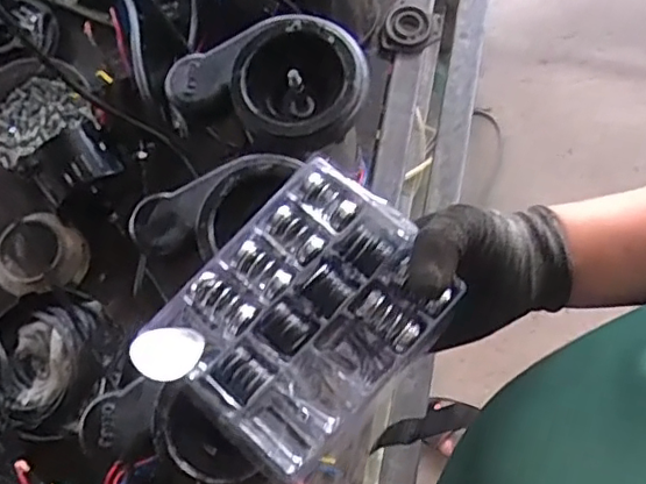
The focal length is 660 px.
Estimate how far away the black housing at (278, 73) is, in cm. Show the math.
Edge pixels: (163, 81), (369, 81)
Physical size ≈ 18.4 cm
Apparent size = 369 − 163 = 206 px
Distance from the camera = focal length × physical size ÷ apparent size = 660 × 18.4 ÷ 206 = 59.0 cm
